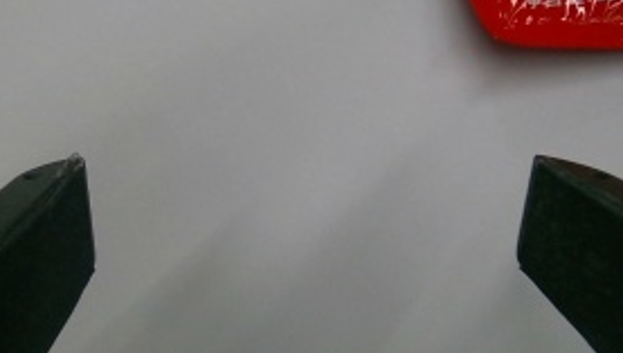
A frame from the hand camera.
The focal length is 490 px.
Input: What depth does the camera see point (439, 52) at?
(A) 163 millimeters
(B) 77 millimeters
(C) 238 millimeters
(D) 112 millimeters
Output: A
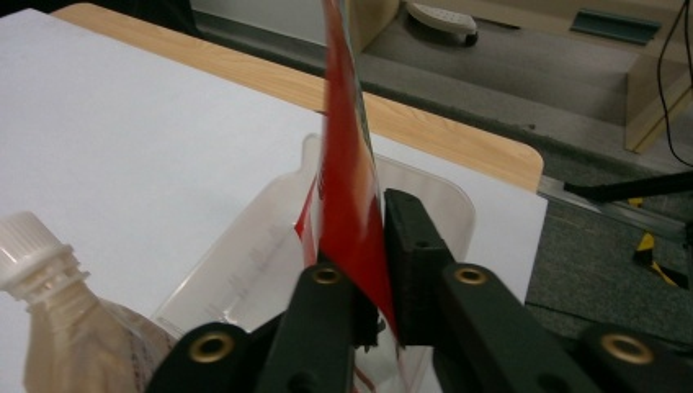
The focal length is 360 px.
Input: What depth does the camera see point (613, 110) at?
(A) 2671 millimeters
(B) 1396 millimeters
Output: B
